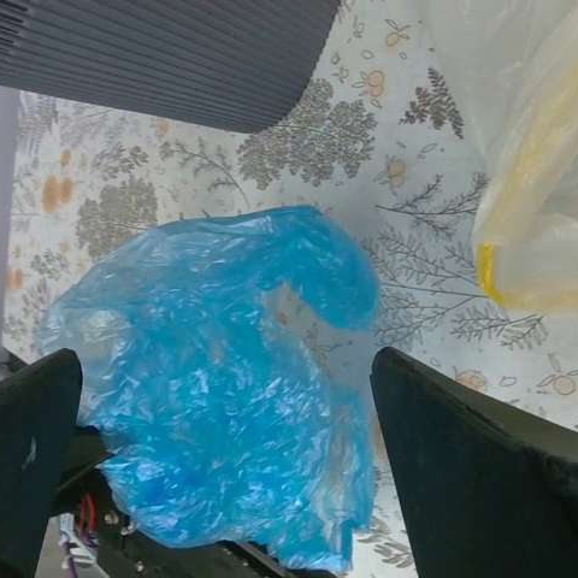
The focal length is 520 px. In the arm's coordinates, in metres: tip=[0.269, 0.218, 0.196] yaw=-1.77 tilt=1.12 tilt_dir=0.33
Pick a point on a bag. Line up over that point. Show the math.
Bag: pixel (231, 373)
Spot straight below the gripper: (484, 331)
Error right in the image ~ -0.067 m
Error up in the image ~ -0.017 m
Image right, in the arm's axes = (cos(yaw), sin(yaw)) = (cos(-1.77), sin(-1.77)) = (-0.198, -0.980)
Image up, in the arm's axes = (-sin(yaw), cos(yaw)) = (0.980, -0.198)
Move = error right * image right + error up * image up = -0.067 * (-0.198, -0.980) + (-0.017) * (0.980, -0.198) = (-0.003, 0.069) m
Target = tip + move = (0.269, 0.218) + (-0.003, 0.069) = (0.266, 0.287) m
Length of the move = sqrt((-0.003)**2 + 0.069**2) = 0.069 m
Lined up before the move (within 0.02 m)? 0.069 >= 0.02, so no
